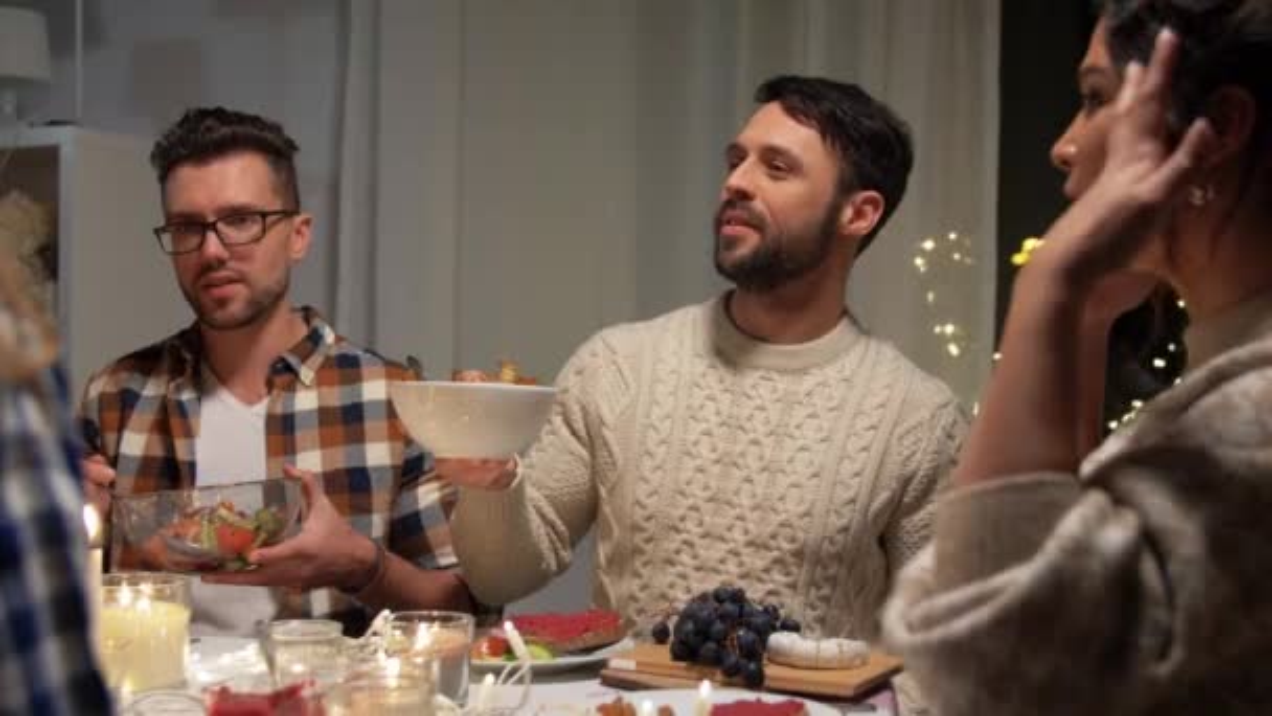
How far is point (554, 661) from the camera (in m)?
1.744
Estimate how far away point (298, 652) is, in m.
1.385
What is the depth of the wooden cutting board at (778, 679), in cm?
168.8
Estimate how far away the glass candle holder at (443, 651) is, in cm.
150.5
